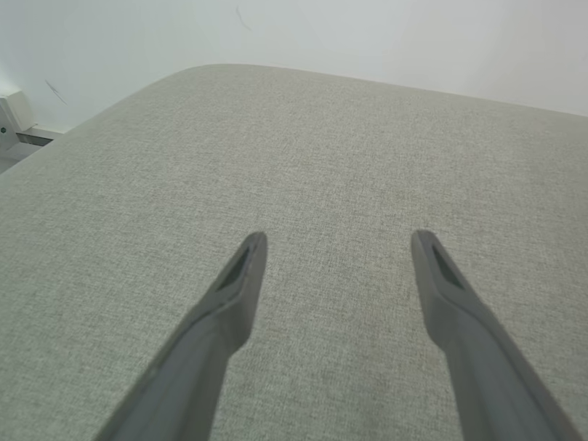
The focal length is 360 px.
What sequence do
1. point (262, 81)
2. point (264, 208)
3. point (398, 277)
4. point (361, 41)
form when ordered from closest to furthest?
point (398, 277) → point (264, 208) → point (262, 81) → point (361, 41)

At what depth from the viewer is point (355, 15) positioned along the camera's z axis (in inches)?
22.19

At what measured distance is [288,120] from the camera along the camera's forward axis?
0.333m

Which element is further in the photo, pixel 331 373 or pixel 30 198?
pixel 30 198

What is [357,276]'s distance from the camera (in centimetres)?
19.6

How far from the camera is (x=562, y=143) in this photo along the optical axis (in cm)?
30.2

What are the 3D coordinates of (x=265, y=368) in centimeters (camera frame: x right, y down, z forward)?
(-1.3, 7.0, 16.6)

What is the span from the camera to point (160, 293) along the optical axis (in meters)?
0.198

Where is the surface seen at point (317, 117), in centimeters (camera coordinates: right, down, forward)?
(2.4, -9.8, 33.6)

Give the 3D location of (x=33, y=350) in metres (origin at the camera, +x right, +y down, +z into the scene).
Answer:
(-0.126, 0.064, 0.181)

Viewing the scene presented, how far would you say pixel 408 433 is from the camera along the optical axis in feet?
0.467

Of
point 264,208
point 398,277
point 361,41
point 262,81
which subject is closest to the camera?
point 398,277

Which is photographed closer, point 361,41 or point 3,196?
point 3,196

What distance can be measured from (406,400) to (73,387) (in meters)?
0.152

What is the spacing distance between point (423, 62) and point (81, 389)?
0.613 meters

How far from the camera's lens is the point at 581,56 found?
486mm

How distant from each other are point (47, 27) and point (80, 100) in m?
0.150

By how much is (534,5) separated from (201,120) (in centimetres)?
50.4

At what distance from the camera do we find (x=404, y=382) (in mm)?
156

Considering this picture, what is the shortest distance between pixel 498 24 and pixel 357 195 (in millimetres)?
466

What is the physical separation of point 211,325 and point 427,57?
614 millimetres

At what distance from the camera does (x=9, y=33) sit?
2.601ft

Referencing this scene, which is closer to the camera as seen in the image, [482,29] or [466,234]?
[466,234]
